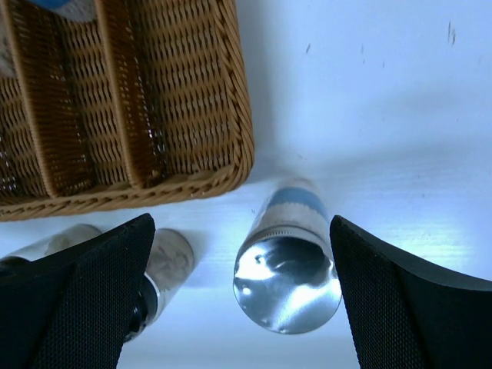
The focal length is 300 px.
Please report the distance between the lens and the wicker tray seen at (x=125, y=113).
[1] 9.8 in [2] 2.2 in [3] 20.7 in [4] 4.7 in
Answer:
1
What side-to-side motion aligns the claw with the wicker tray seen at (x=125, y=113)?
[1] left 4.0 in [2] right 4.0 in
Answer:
1
